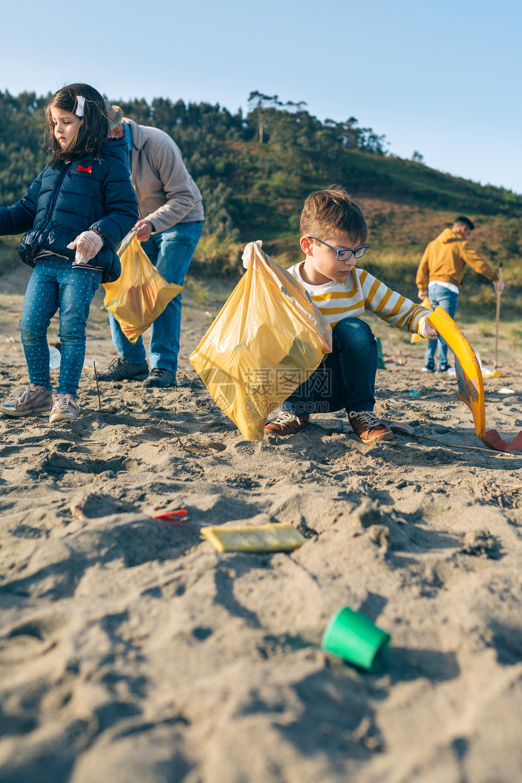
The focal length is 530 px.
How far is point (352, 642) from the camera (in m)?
0.953
